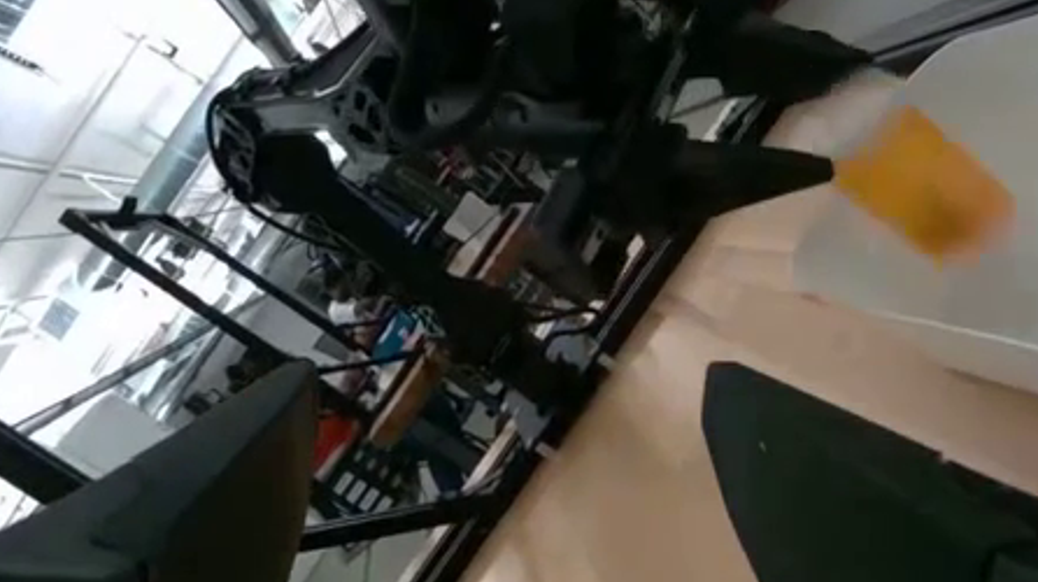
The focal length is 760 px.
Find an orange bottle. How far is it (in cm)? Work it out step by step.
Position in the image: (920, 182)
Edge pixels: (867, 140), (986, 238)
Size in pixels = √((986 - 867)² + (238 - 140)²) = 154 px
Real size ≈ 6.7 cm
Distance from the camera = focal length · real size / size in pixels = 760 · 6.7 / 154 = 33.1 cm
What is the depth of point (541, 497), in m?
0.716
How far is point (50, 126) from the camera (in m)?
4.083
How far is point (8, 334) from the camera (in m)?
4.542
